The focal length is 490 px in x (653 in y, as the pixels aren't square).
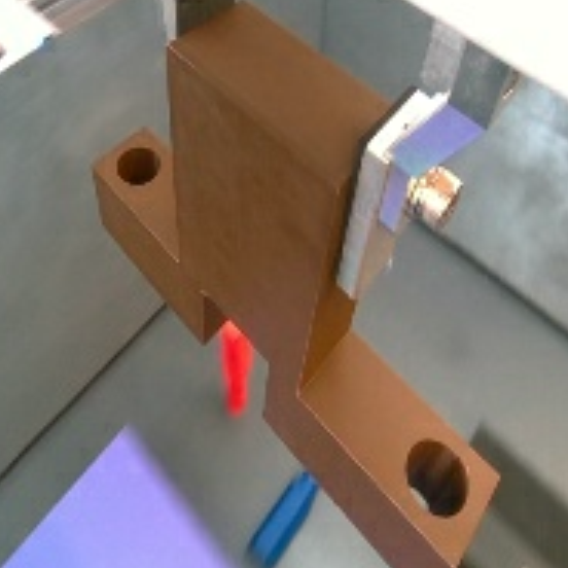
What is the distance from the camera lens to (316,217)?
125 millimetres

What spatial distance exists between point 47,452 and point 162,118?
0.828ft

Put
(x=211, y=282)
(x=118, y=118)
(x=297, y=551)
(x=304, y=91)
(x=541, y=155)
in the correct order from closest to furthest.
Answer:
(x=304, y=91), (x=211, y=282), (x=297, y=551), (x=118, y=118), (x=541, y=155)

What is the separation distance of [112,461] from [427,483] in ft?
0.794

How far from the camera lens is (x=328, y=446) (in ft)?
0.563

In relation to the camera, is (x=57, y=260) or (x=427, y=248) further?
(x=427, y=248)

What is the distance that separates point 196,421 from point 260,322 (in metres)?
0.277

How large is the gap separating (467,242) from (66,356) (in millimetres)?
409

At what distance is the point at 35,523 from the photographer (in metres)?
0.371

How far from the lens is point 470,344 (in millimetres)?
483

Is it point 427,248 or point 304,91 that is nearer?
point 304,91

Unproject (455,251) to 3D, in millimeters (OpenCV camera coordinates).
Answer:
(184, -26, 537)

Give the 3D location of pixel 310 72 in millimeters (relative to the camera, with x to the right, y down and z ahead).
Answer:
(7, -45, 138)

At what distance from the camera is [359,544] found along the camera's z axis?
15.20 inches

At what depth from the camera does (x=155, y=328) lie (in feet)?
1.525

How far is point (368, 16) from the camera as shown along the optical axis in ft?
1.867

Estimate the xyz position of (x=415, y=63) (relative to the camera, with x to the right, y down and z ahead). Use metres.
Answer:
(0.145, -0.184, 0.547)

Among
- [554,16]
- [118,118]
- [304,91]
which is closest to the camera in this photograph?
[554,16]

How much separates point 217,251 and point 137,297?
0.307 metres

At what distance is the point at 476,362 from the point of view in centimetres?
47.4

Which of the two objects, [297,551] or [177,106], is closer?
[177,106]

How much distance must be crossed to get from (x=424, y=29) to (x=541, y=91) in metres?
0.129

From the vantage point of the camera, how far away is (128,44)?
0.441 metres
